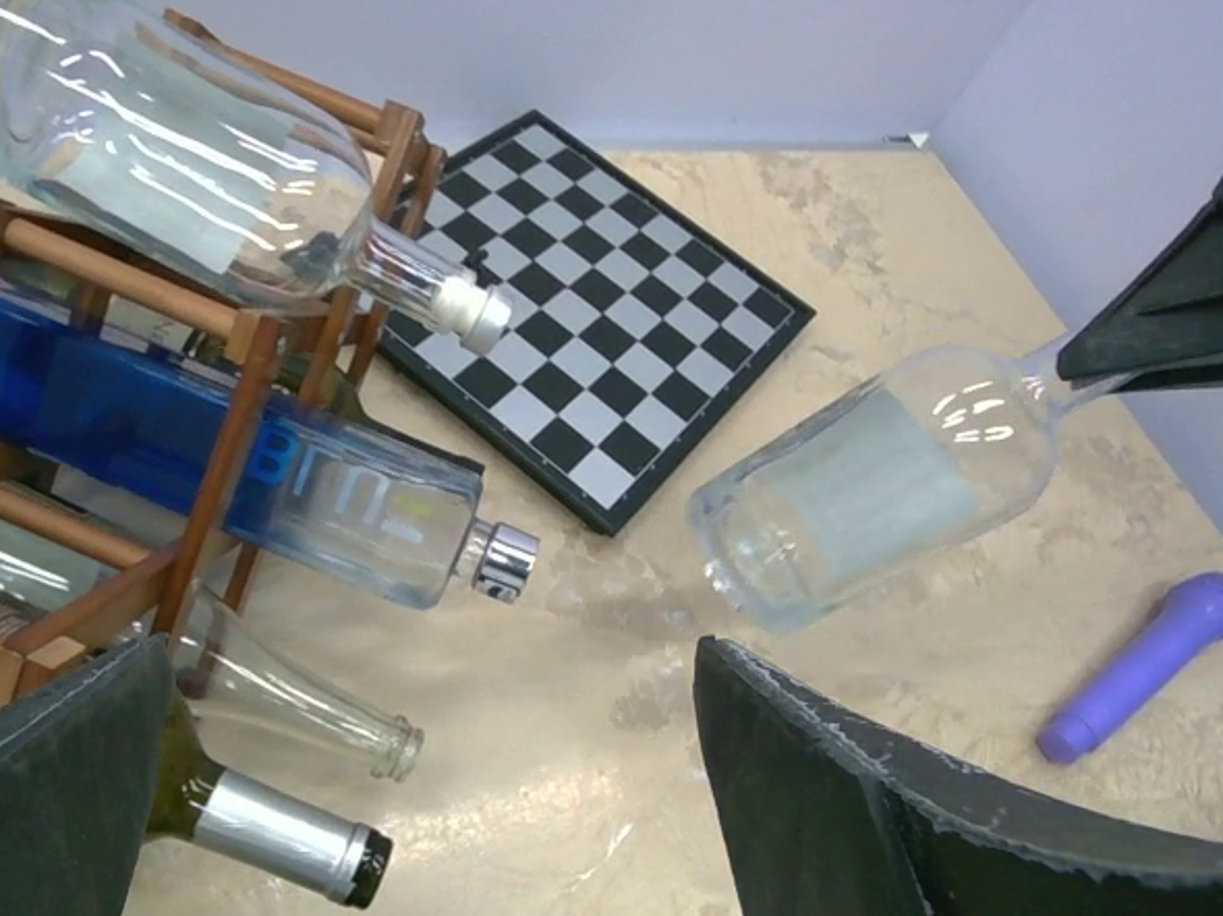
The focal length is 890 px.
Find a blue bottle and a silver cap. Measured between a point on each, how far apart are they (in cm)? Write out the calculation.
Blue bottle: pixel (353, 502), depth ≈ 39.4 cm
Silver cap: pixel (513, 548), depth ≈ 40.5 cm
Difference in the image plane ≈ 7.4 cm
Depth difference = 40.5 - 39.4 = 1.1 cm
Total distance = sqrt(difference in the image plane^2 + depth difference^2) = sqrt(7.4^2 + 1.1^2) = 7.5 cm
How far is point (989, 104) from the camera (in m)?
0.931
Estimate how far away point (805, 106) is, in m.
0.905
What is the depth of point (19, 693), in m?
0.253
